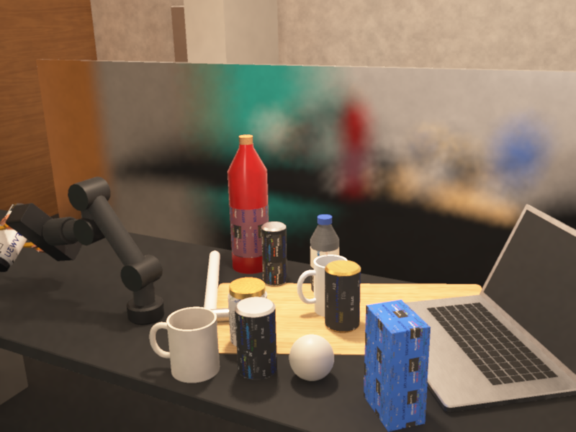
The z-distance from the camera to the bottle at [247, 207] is 135 cm.
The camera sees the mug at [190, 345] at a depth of 97 cm.
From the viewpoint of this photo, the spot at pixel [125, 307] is 125 cm away.
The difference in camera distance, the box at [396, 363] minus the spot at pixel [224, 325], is -33 cm.
